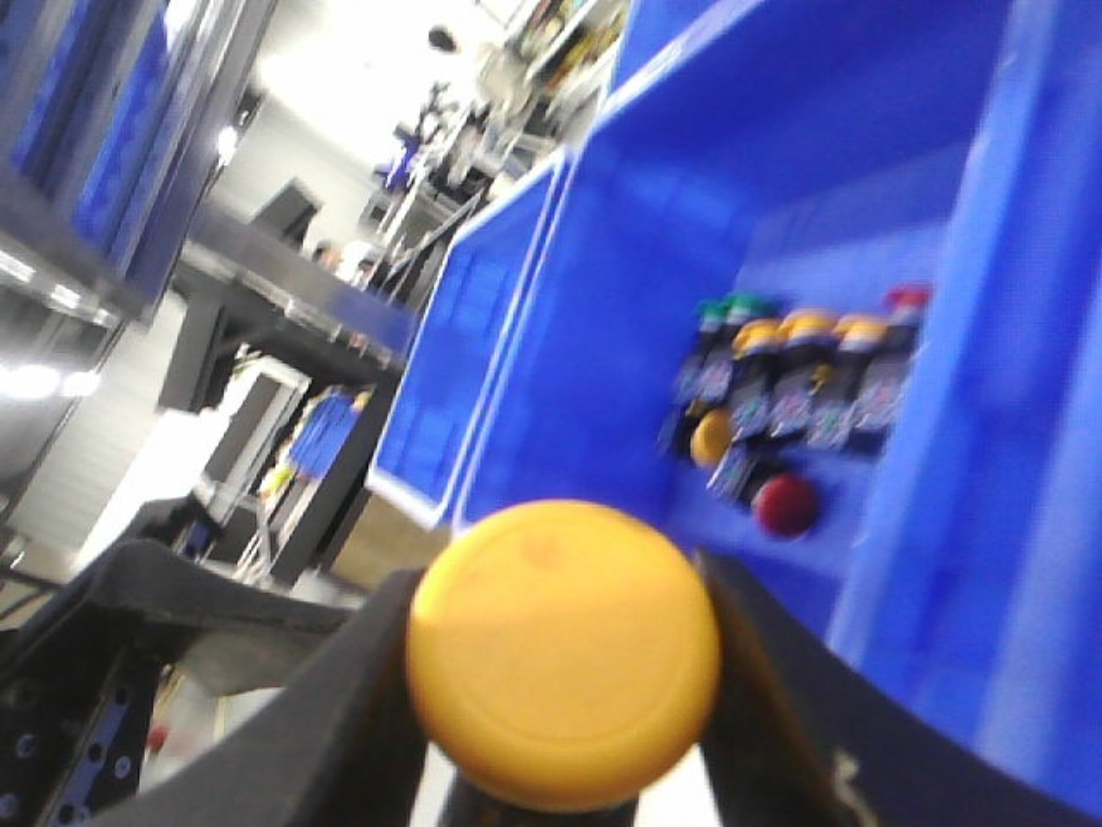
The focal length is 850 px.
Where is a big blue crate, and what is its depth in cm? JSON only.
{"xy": [419, 464], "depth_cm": 106.5}
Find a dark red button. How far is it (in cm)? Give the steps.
Position in the image: (786, 503)
Opposite edges: (764, 529), (809, 484)
Size in pixels = √((809 − 764)² + (529 − 484)²) = 64 px
Physical size ≈ 3.8 cm
Distance = focal length × physical size ÷ size in pixels = 850 × 3.8 ÷ 64 = 50.5 cm
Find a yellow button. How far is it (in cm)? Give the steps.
Position in the image: (563, 646)
Opposite edges: (457, 542), (671, 766)
Size in pixels = √((671 − 457)² + (766 − 542)²) = 310 px
Physical size ≈ 3.7 cm
Distance = focal length × physical size ÷ size in pixels = 850 × 3.7 ÷ 310 = 10.1 cm
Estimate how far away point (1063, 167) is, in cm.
23.8
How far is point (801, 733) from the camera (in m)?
0.074
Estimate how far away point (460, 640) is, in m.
0.100
